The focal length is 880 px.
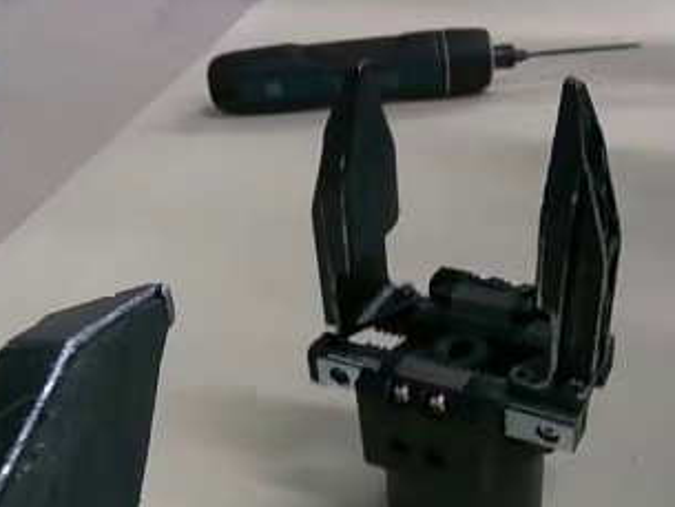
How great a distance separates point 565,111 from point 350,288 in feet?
0.270

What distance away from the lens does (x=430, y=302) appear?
0.824 ft

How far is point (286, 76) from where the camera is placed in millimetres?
520

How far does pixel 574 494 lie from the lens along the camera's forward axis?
0.265 meters

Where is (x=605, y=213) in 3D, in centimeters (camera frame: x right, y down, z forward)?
(6.0, -1.0, 19.3)

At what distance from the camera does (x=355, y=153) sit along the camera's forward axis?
0.225m

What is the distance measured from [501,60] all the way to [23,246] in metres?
0.302

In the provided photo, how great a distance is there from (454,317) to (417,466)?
0.042 meters

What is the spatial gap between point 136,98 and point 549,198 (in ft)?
1.411

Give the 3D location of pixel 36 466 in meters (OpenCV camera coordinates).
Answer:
(-0.023, 0.016, 0.068)

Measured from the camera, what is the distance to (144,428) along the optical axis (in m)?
0.094

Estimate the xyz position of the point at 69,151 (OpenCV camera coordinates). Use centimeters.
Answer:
(-15.8, -6.1, 51.9)

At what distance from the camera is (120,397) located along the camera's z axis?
0.283ft

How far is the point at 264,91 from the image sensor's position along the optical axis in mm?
521

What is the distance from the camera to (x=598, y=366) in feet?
0.711

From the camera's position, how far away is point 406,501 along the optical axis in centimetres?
24.9
